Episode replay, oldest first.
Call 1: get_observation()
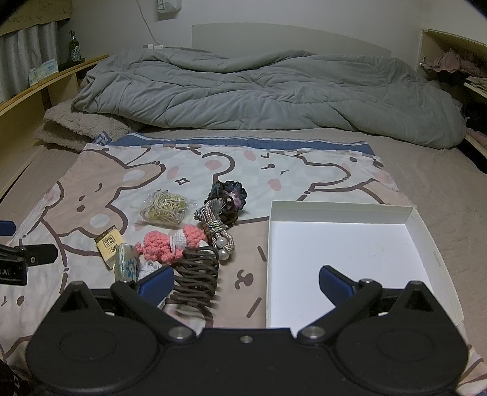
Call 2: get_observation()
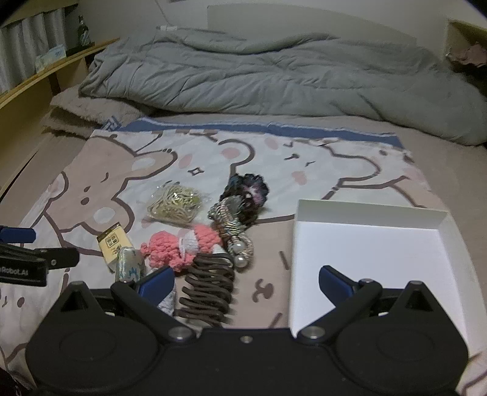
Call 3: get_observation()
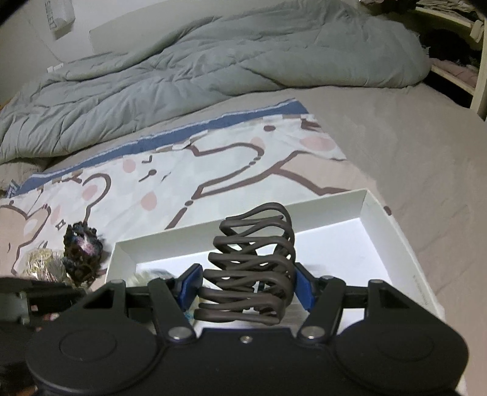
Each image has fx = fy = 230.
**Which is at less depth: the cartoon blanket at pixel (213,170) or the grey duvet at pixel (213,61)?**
The cartoon blanket

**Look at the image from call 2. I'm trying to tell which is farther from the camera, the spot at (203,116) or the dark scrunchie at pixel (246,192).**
The spot at (203,116)

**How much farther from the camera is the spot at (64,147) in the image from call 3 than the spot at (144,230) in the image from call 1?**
4 inches

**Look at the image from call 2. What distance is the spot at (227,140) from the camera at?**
~21 inches

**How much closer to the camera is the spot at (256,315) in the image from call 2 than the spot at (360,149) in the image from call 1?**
15 inches

